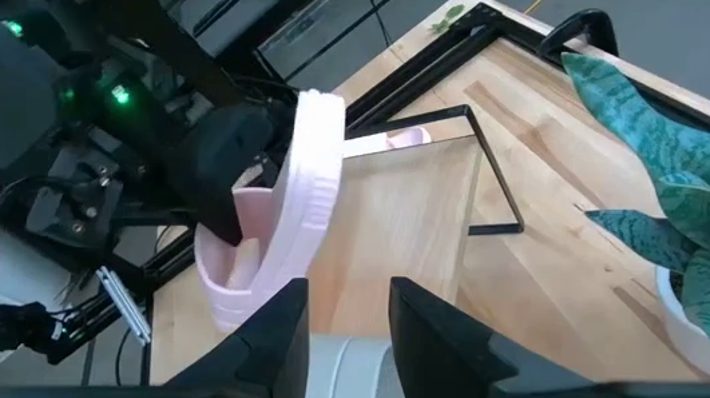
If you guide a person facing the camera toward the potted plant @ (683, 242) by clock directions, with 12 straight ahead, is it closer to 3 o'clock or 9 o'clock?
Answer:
9 o'clock
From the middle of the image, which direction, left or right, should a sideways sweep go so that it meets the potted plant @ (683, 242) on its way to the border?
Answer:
Right
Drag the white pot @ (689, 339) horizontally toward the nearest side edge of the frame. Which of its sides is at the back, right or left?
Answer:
Left
